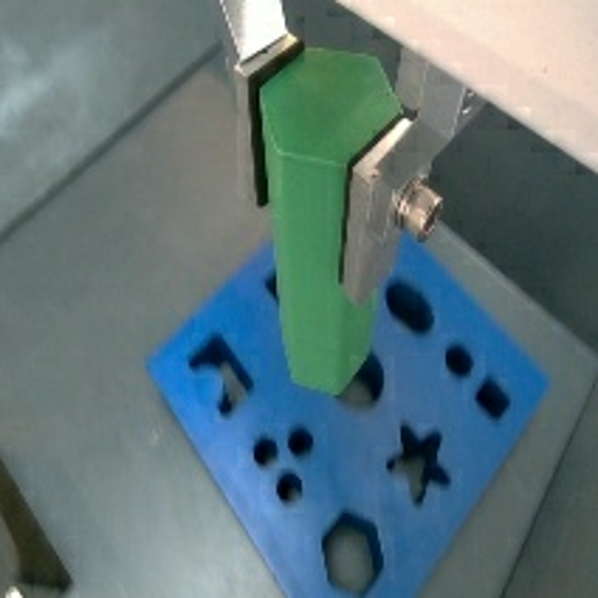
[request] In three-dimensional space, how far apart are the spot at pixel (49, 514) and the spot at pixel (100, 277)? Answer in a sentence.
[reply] The spot at pixel (49, 514) and the spot at pixel (100, 277) sit about 0.172 m from each other.
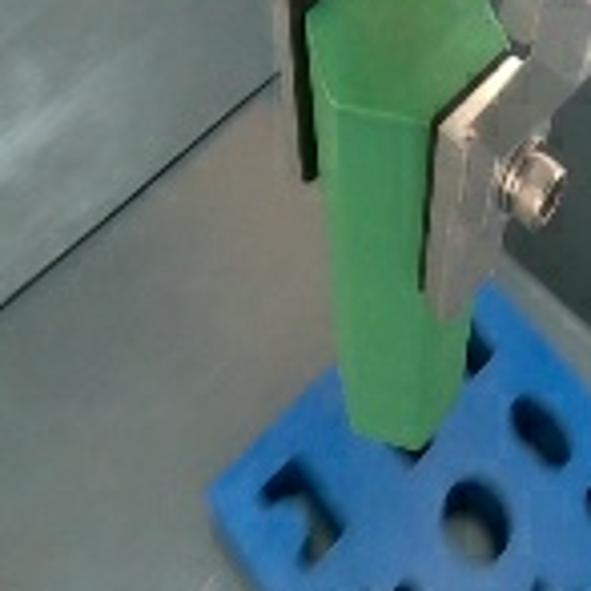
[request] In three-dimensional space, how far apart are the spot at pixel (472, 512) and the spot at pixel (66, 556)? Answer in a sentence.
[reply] The spot at pixel (472, 512) and the spot at pixel (66, 556) sit about 0.275 m from each other.
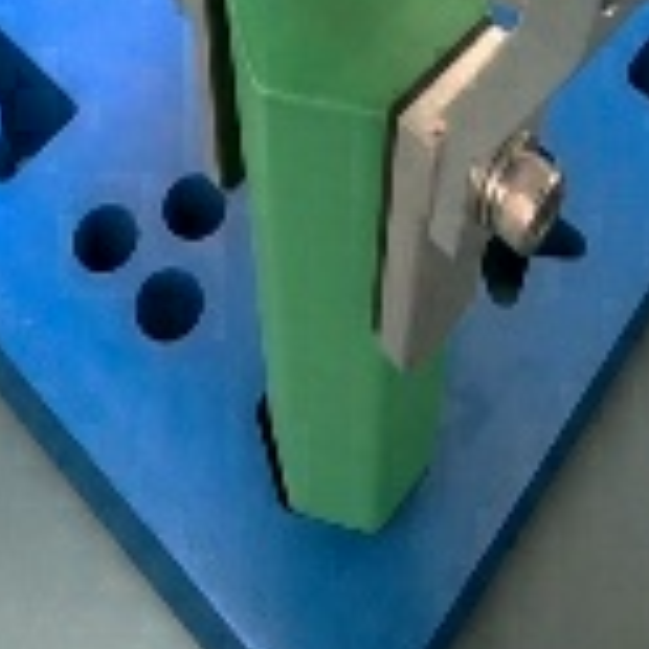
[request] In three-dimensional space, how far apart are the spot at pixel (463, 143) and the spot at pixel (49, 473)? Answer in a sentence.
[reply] The spot at pixel (463, 143) and the spot at pixel (49, 473) sit about 0.186 m from each other.
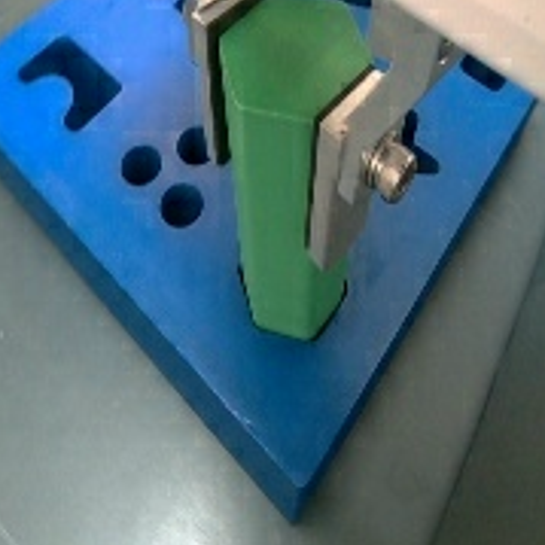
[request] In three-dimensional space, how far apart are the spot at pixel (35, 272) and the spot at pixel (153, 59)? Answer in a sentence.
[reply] The spot at pixel (35, 272) and the spot at pixel (153, 59) sit about 0.108 m from each other.
